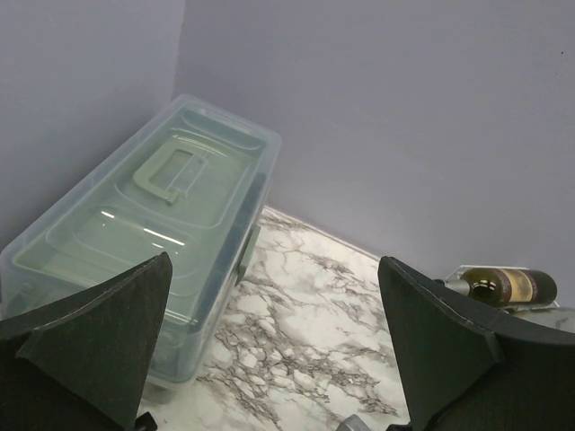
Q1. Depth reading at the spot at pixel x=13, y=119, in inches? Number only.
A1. 13.9

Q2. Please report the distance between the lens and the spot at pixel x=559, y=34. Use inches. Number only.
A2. 19.7

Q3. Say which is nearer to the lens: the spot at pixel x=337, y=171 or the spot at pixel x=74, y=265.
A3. spot at pixel x=74, y=265

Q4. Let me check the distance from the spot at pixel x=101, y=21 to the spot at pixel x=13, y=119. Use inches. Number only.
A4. 6.3

